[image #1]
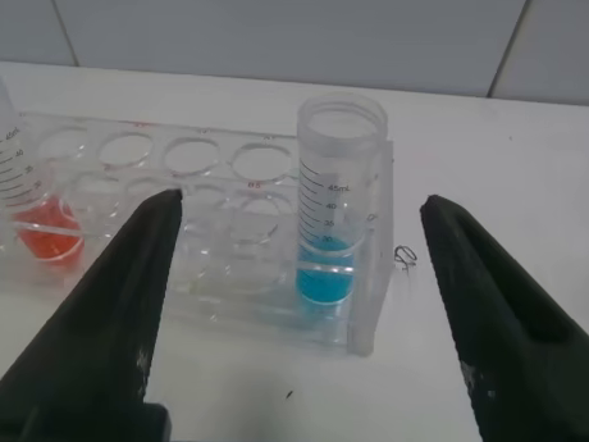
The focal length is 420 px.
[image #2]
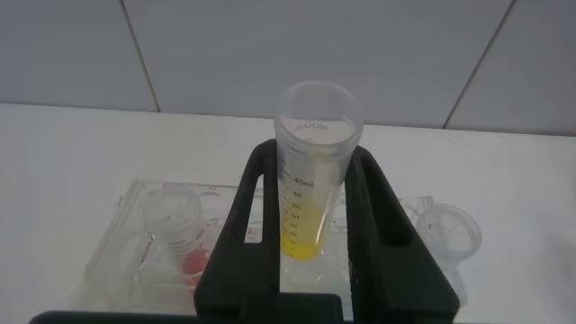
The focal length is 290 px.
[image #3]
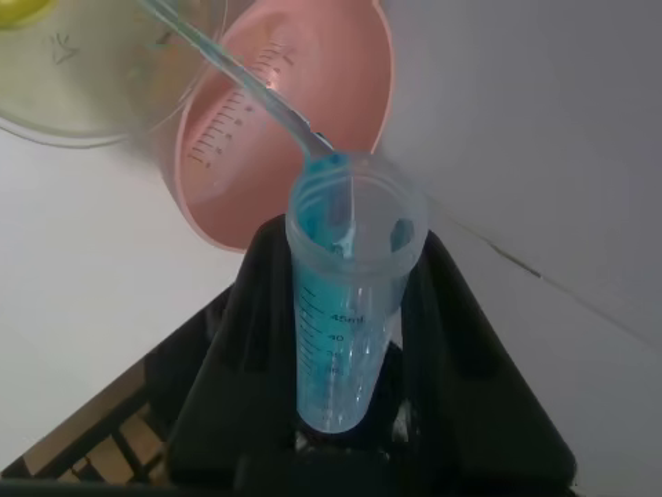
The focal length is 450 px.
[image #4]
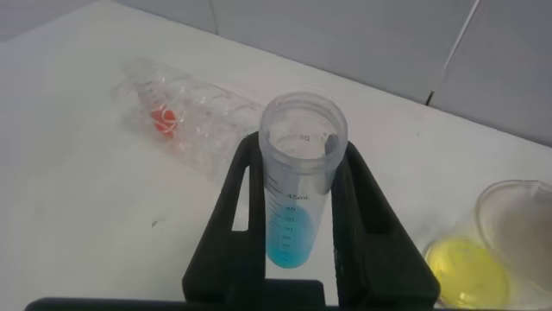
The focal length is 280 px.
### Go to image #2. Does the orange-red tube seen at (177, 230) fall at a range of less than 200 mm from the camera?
Yes.

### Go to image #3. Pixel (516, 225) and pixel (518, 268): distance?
50 mm.

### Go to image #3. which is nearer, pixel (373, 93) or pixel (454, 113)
Pixel (373, 93).

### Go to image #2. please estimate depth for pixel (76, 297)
246 mm.

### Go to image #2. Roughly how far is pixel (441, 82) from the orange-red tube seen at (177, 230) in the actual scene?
346 mm.

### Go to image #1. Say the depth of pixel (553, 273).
253 mm.

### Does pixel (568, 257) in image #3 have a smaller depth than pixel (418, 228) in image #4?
No.

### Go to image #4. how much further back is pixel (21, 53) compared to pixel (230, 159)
255 mm.

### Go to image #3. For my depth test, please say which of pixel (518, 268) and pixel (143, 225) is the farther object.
Pixel (518, 268).

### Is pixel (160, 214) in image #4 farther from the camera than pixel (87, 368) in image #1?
Yes.

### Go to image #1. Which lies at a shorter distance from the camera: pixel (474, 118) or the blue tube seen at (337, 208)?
The blue tube seen at (337, 208).

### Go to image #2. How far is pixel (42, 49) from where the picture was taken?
350 mm.

